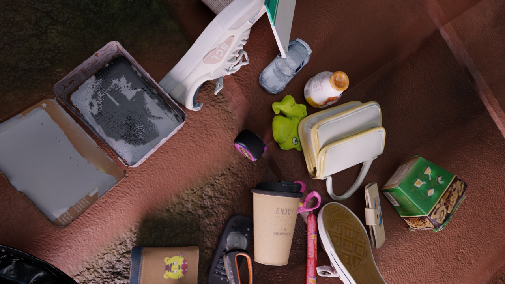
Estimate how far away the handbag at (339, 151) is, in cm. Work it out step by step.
Edges: (341, 104), (341, 200)
True span: about 18.5 cm
Span in pixels = 200 - 104 = 96 px
Focal length: about 360 px
Distance = focal length * true span / span in pixels = 360 * 18.5 / 96 = 69.4 cm
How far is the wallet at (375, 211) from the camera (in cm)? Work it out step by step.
Edges: (367, 183), (378, 249)
True span: about 12.7 cm
Span in pixels = sqrt((378 - 367)^2 + (249 - 183)^2) = 67 px
Distance = focal length * true span / span in pixels = 360 * 12.7 / 67 = 68.2 cm
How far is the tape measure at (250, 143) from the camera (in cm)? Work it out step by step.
Edges: (238, 134), (261, 155)
True span: about 5.7 cm
Span in pixels = sqrt((261 - 238)^2 + (155 - 134)^2) = 31 px
Distance = focal length * true span / span in pixels = 360 * 5.7 / 31 = 66.2 cm
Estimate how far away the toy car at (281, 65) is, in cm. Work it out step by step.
Edges: (306, 43), (264, 89)
True span: about 12.1 cm
Span in pixels = sqrt((306 - 264)^2 + (89 - 43)^2) = 62 px
Distance = focal length * true span / span in pixels = 360 * 12.1 / 62 = 70.3 cm
